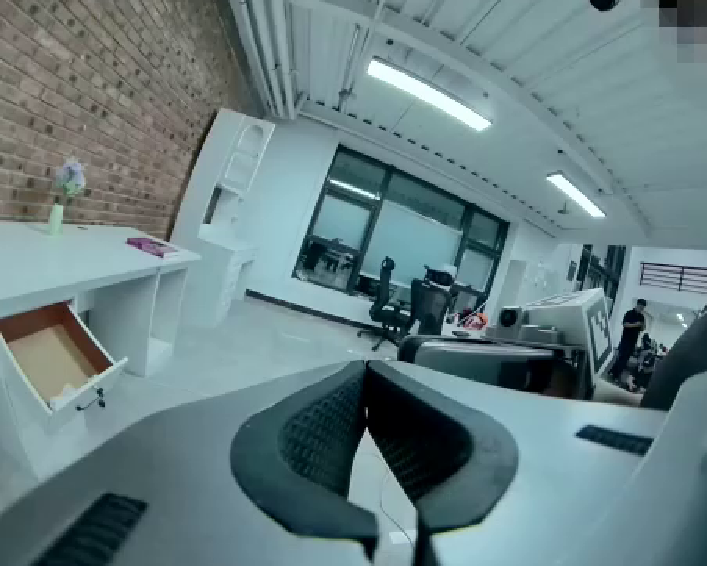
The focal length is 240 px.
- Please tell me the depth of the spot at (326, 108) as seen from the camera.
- 2.88 m.
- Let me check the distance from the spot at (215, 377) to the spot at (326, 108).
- 3.53 m.
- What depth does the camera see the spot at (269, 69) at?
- 1.77 m.
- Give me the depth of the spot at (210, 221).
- 2.52 m.
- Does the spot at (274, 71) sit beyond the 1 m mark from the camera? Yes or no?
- Yes.
